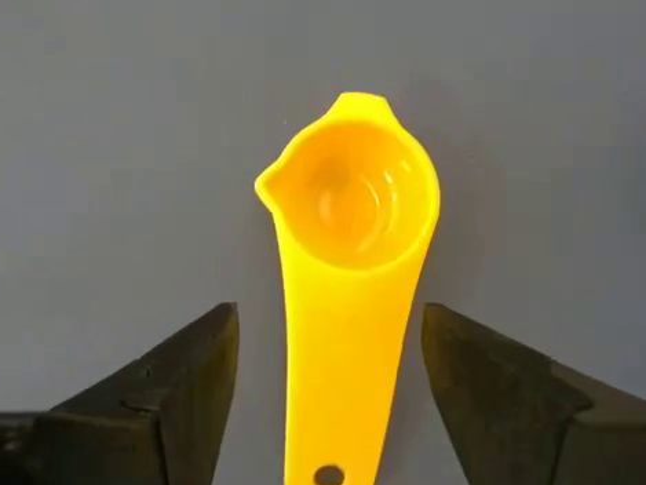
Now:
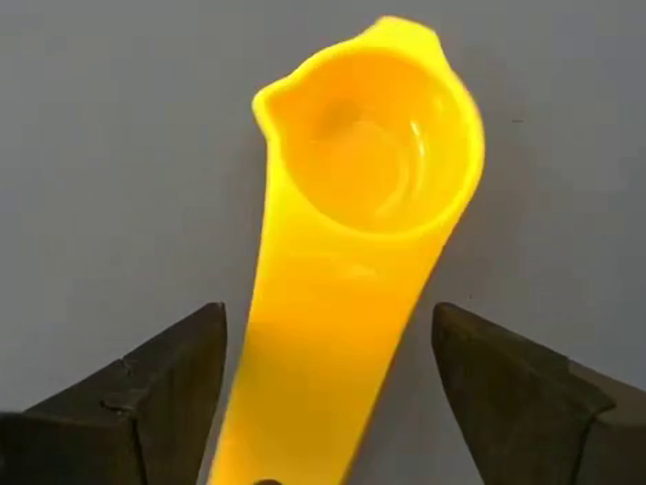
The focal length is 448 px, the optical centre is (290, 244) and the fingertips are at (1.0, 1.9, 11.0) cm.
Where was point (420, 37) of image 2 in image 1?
[374, 105]
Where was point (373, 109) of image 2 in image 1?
[350, 169]
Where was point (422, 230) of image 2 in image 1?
[399, 260]
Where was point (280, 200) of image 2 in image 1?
[290, 258]
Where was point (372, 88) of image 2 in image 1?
[345, 152]
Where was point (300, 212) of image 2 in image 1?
[307, 265]
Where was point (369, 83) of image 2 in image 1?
[342, 148]
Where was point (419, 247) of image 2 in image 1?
[399, 274]
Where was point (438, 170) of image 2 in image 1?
[406, 209]
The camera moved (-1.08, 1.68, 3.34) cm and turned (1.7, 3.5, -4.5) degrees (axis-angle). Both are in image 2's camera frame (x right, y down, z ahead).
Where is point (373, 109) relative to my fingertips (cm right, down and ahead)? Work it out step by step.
Same point in image 1: (350, 169)
Lens distortion: small
With the camera's turn undone = (350, 169) rotated by (-1.7, -3.5, 4.5) degrees = (327, 187)
Parallax in y = 187 − 109 = 78 px
Pixels from centre = 187 − 244 = -57 px
Depth = (focal length × move down − pixels from centre × move ahead) / parallax = (448 × 1.68 − (-57) × 3.34) / 78 = (752.64 − (-190.38)) / 78 = 943.02 / 78 = 12.1 cm
Right of the camera = (x − centre x) × depth / focal length = (373 − 290) × 12.1 / 448 = 2.2 cm
Down from the camera = (y − centre y) × depth / focal length = (109 − 244) × 12.1 / 448 = -3.6 cm
From the fingertips = (right, down, depth) − fingertips = (2.2, -3.6, 12.1) − (1.0, 1.9, 11.0) = (1.2, -5.5, 1.1) cm
If I closed now, would that point be between the fingertips? no
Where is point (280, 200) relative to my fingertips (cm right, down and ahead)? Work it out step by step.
Same point in image 1: (290, 258)
Lens distortion: small
With the camera's turn undone = (290, 258) rotated by (-1.7, -3.5, 4.5) degrees = (261, 270)
Parallax in y = 270 − 200 = 70 px
Pixels from centre = 270 − 244 = 26 px
Depth = (focal length × move down − pixels from centre × move ahead) / parallax = (448 × 1.68 − 26 × 3.34) / 70 = (752.64 − 86.84) / 70 = 665.8 / 70 = 9.5 cm
Right of the camera = (x − centre x) × depth / focal length = (280 − 290) × 9.5 / 448 = -0.2 cm
Down from the camera = (y − centre y) × depth / focal length = (200 − 244) × 9.5 / 448 = -0.9 cm
From the fingertips = (right, down, depth) − fingertips = (-0.2, -0.9, 9.5) − (1.0, 1.9, 11.0) = (-1.2, -2.8, -1.5) cm
If I closed now, would that point be between the fingertips? no
